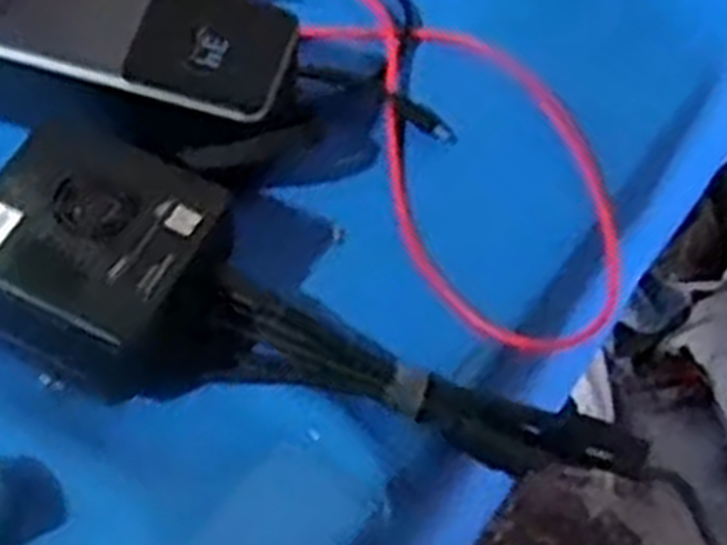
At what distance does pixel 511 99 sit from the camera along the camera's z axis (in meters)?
0.51

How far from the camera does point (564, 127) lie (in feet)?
1.69

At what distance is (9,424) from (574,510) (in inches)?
27.78

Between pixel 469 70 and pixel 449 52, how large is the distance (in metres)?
0.01

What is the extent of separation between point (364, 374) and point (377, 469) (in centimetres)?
3.4

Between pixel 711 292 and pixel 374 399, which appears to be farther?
pixel 711 292

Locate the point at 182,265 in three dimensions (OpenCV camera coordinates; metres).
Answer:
(-0.062, -0.002, 0.416)

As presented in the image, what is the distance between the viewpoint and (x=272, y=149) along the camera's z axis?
0.47m

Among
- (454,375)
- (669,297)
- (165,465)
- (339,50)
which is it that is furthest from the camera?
(669,297)

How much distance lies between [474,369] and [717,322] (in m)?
0.63

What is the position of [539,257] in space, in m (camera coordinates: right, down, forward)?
(0.068, -0.005, 0.487)

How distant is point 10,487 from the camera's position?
0.38m

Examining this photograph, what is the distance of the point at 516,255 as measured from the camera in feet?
1.60

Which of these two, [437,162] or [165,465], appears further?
[437,162]

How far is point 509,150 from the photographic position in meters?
0.51

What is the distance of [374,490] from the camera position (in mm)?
411

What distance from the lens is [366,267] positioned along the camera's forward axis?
0.47m

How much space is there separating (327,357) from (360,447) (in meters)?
0.03

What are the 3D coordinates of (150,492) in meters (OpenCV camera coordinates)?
(-0.071, 0.073, 0.401)

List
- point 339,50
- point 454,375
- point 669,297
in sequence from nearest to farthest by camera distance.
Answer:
1. point 454,375
2. point 339,50
3. point 669,297

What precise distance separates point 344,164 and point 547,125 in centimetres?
9.0

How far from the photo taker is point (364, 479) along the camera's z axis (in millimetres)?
412

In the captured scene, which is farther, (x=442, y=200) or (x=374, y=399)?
(x=442, y=200)
